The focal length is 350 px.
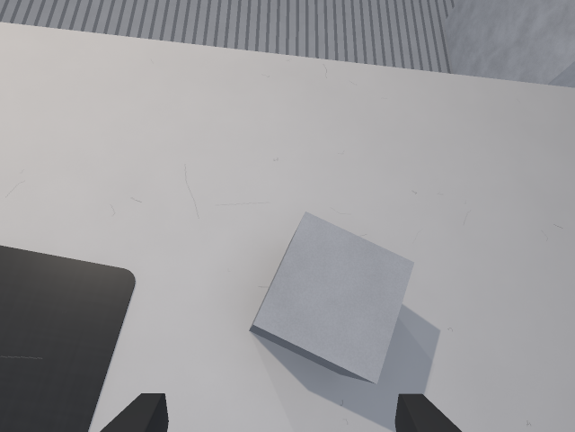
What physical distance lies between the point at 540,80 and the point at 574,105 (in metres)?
0.763

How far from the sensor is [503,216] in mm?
257

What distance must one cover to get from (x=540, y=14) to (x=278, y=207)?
1.080 meters

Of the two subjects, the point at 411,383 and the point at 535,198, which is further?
the point at 535,198

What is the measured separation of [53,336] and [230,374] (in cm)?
9.8

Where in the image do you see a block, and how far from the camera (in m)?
[334, 300], 0.161 m

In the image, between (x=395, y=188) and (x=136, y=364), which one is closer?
(x=136, y=364)

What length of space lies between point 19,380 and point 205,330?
0.312 ft

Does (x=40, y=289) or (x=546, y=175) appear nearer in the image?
(x=40, y=289)

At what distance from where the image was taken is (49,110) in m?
0.238

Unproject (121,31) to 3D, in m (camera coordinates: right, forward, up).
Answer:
(-0.549, 1.174, 0.611)

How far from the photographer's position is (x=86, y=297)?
0.200 m

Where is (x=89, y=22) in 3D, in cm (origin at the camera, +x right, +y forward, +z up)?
(-65.3, 116.8, 63.5)

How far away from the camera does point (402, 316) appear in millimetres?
222

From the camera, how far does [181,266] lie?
214 millimetres

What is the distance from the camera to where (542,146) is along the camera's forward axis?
0.285 m

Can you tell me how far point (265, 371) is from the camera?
0.658ft

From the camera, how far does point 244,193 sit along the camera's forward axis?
236 millimetres
